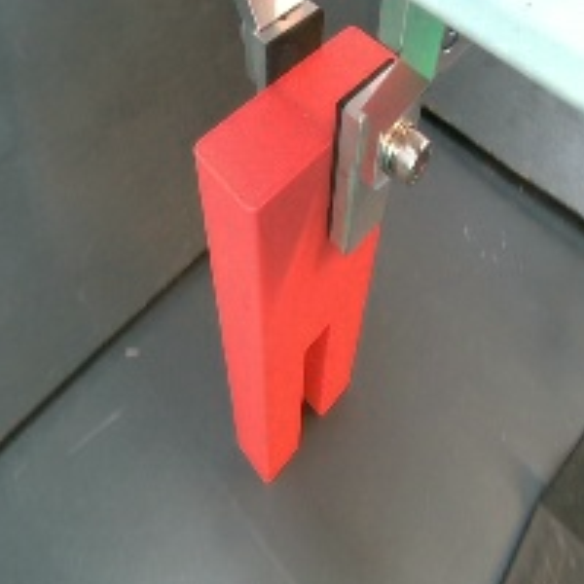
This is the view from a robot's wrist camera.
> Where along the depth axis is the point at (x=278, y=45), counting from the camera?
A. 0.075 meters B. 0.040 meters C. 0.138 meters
C. 0.138 meters
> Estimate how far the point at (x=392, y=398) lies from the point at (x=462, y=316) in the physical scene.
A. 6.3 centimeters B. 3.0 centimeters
A. 6.3 centimeters
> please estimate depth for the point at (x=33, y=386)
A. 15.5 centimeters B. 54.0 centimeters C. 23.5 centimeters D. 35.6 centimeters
C. 23.5 centimeters
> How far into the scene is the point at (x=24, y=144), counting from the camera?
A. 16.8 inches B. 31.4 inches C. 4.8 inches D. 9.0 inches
D. 9.0 inches
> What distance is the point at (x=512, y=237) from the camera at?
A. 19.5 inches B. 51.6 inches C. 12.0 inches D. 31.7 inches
C. 12.0 inches
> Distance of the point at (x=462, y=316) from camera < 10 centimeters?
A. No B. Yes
A. No
